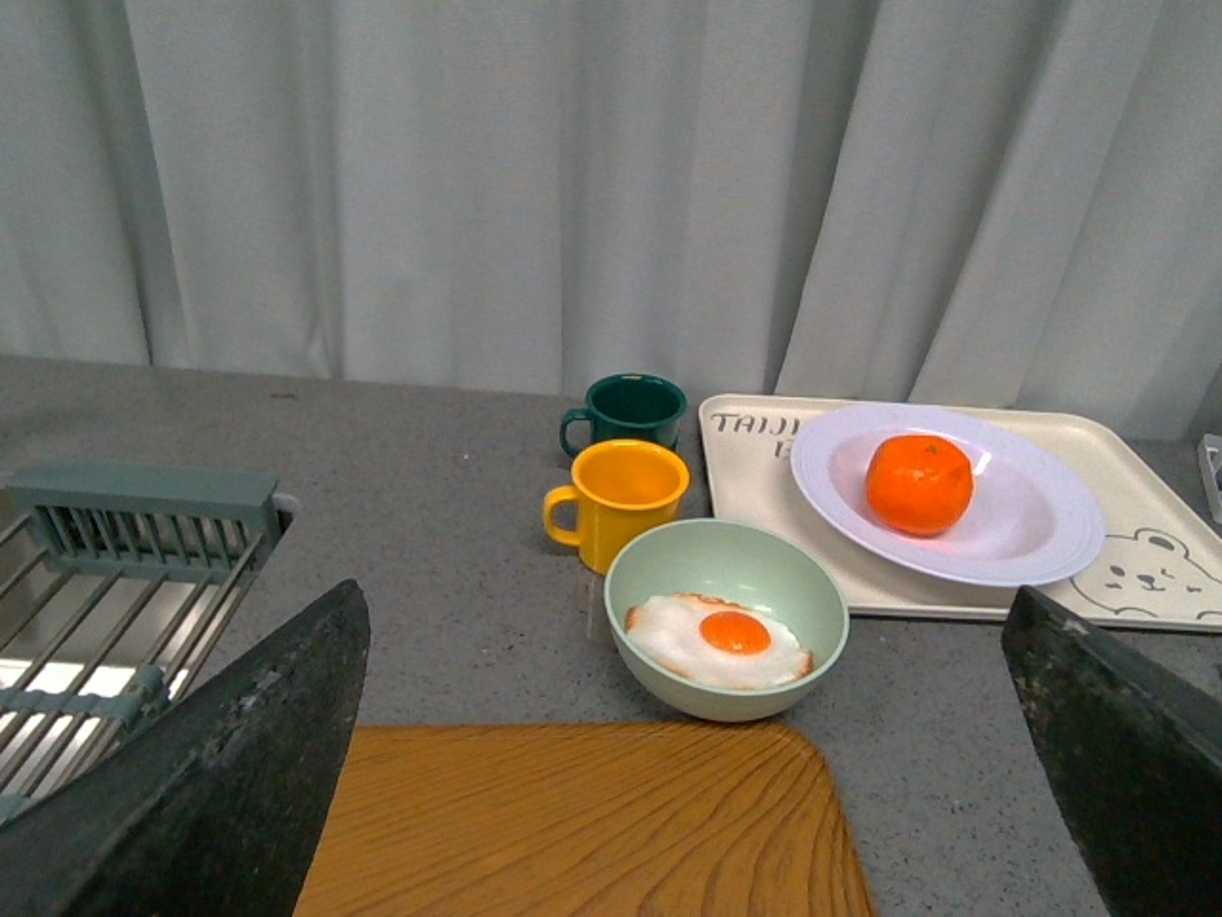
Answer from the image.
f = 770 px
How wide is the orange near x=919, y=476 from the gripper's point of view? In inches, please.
2.9 inches
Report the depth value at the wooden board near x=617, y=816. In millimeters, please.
360 millimeters
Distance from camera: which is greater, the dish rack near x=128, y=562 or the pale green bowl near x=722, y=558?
The dish rack
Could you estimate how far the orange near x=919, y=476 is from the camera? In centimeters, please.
53.8 centimeters
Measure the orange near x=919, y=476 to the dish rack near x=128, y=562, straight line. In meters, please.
0.604 meters
